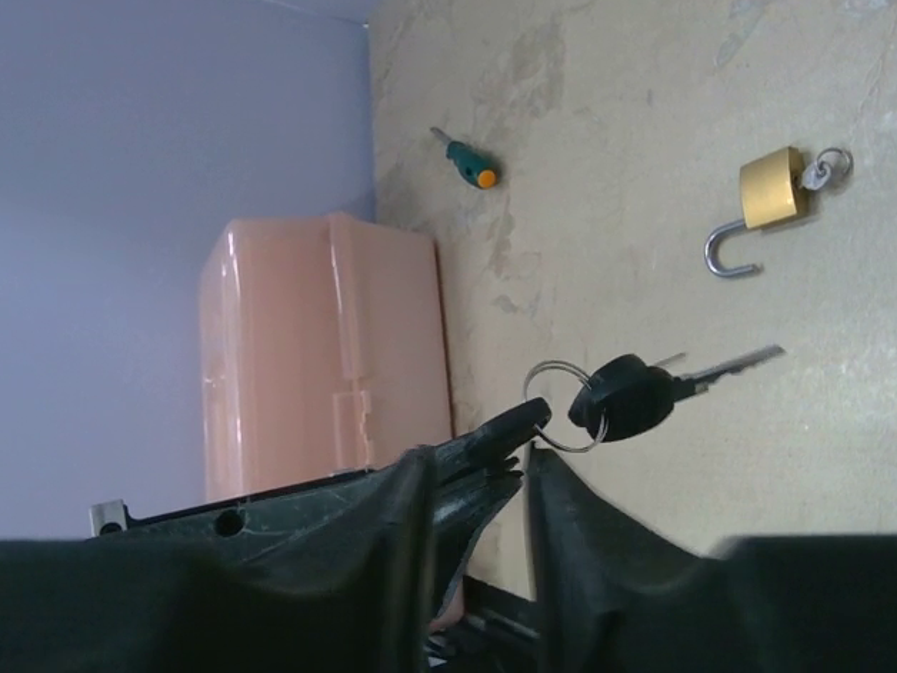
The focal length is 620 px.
To put a marker next to the small brass padlock located at x=776, y=176 on the side farthest from the green-handled screwdriver located at x=477, y=169, should it go on the left or right of the small brass padlock located at x=776, y=176 in the photo?
Answer: right
Would it be wrong to say the key located at x=633, y=393 is in the right half of the picture?
Answer: no
Horizontally speaking, is the small brass padlock located at x=776, y=176 between the green-handled screwdriver located at x=477, y=169 and the left edge of the image?
Answer: no
Taking x to grow rightward, would the offset dx = x_centre - x_object for the key located at x=633, y=393 be negative or positive?
Answer: negative
If you spun the picture half a turn, which of the key located at x=633, y=393 or the small brass padlock located at x=776, y=176 would sit higher in the frame?
Answer: the key
